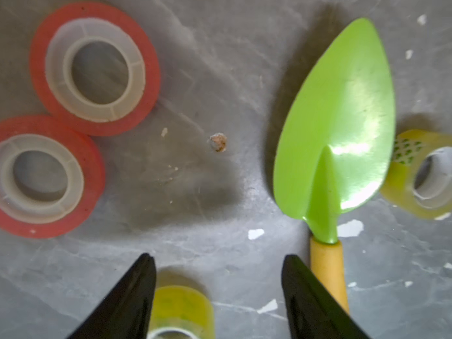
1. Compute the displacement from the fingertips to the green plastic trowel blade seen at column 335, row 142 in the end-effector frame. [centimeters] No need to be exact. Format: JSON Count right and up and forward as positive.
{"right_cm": 7, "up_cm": 3, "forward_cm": 5}
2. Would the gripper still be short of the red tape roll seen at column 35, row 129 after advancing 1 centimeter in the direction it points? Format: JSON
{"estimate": true}
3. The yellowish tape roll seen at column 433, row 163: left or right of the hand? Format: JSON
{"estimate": "right"}
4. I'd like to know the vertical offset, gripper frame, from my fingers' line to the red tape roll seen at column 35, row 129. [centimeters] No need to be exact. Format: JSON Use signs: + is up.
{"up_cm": 5}
